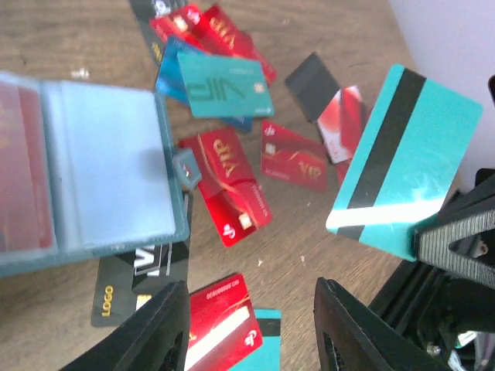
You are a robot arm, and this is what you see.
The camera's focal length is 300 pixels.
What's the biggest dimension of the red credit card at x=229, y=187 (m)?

0.085

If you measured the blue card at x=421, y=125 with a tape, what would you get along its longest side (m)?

0.084

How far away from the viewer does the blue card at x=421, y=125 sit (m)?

0.145

